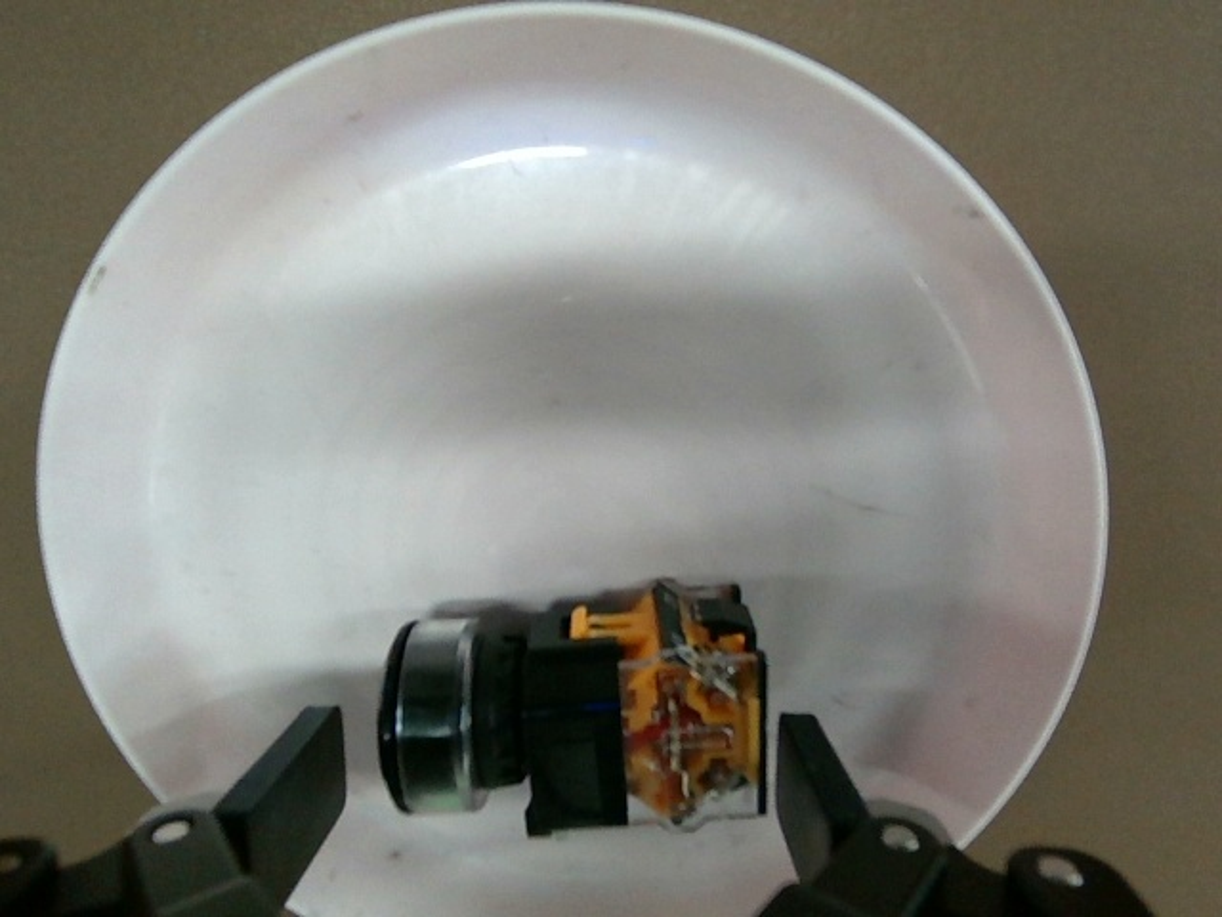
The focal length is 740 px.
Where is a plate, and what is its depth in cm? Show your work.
Pixel: (575, 287)
Endpoints: (39, 460), (1104, 460)
Size in the image = 1104 − 39 = 1065 px
True size ≈ 17.8 cm
Distance = focal length × true size / size in the image = 740 × 17.8 / 1065 = 12.4 cm
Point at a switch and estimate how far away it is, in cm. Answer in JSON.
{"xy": [583, 721], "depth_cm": 12.4}
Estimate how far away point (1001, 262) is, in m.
0.113
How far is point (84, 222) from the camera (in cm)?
13.4
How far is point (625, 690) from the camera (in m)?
0.126
